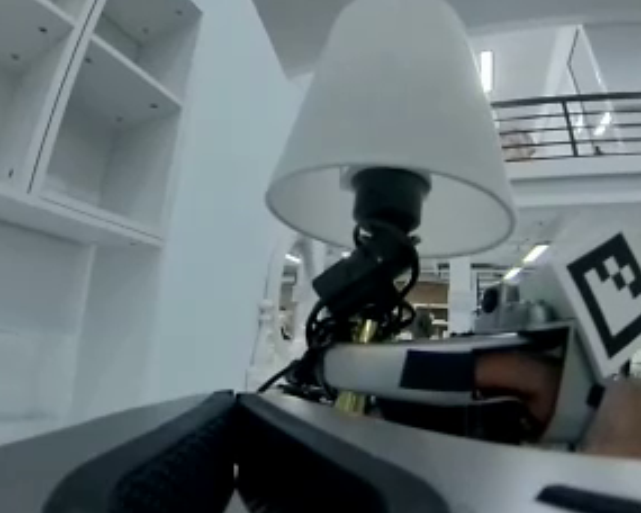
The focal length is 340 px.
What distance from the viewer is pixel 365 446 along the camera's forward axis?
77 millimetres

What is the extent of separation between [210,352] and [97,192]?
719mm

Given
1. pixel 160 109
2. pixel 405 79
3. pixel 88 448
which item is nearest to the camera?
pixel 88 448

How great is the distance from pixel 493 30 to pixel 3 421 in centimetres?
608.0

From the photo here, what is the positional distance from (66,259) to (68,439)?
0.777m

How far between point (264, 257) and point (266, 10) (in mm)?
5109

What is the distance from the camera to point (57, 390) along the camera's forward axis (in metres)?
0.616

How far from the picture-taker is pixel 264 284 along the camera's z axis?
159.5cm

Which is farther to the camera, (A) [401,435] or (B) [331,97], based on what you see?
(B) [331,97]

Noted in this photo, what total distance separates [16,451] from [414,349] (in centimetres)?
16.4

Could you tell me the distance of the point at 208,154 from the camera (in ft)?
3.819

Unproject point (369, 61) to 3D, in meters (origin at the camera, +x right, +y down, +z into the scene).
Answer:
(0.033, -0.111, 0.183)

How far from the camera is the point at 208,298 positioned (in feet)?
3.844

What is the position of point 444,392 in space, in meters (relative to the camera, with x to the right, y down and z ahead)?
(0.061, 0.066, 0.164)

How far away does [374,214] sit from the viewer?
21.5cm

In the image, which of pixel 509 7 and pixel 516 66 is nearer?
pixel 509 7

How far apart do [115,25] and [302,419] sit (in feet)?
3.553

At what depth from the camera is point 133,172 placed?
686 mm

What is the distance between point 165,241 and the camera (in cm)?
63.8

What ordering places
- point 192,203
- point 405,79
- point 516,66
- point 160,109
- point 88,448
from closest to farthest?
point 88,448 < point 405,79 < point 160,109 < point 192,203 < point 516,66

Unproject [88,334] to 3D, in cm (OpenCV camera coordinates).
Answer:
(-52.9, 19.6, 66.9)

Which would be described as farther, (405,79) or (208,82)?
(208,82)

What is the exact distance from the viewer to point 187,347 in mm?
1063
